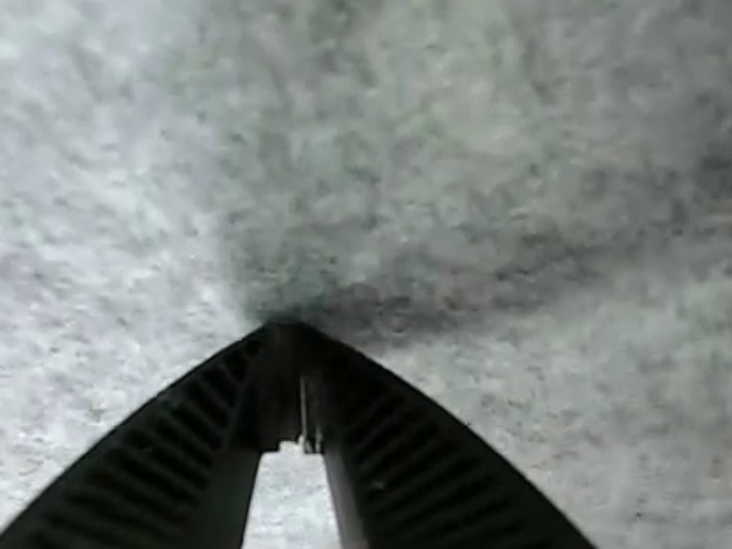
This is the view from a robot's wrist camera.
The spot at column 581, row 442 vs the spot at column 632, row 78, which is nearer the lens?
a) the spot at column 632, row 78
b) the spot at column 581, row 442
a
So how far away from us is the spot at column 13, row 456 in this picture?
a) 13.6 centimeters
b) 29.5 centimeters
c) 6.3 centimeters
a
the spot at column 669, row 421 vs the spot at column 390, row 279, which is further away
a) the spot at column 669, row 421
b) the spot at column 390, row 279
a
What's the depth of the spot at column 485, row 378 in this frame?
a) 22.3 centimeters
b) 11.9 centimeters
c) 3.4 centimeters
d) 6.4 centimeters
b
